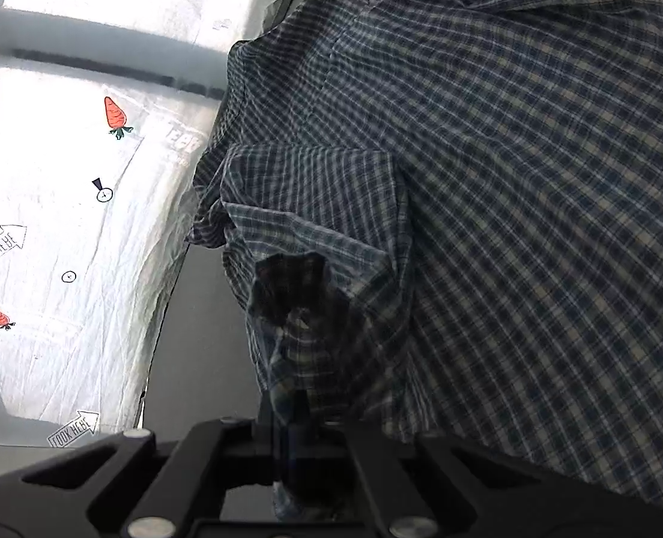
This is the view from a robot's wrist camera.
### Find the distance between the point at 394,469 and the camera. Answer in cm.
About 6.9 centimetres.

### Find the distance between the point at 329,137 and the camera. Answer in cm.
About 33.3 centimetres.

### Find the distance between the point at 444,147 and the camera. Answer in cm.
About 22.7 centimetres.

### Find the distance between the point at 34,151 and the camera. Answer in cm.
About 48.7 centimetres.

